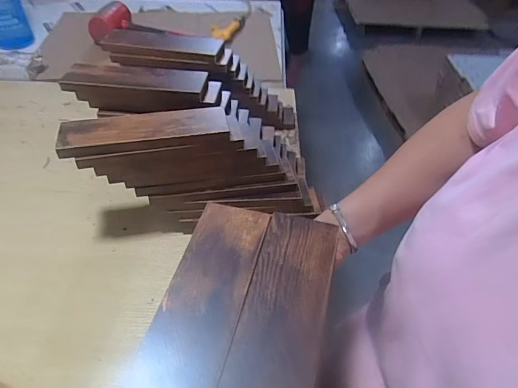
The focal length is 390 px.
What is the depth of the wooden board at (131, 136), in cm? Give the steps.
Endpoints: (56, 141), (227, 122)
Actual size ≈ 22.4 cm
Apparent size = sqrt((227 - 56)^2 + (141 - 122)^2) = 172 px
Distance = focal length * actual size / apparent size = 390 * 22.4 / 172 = 50.8 cm
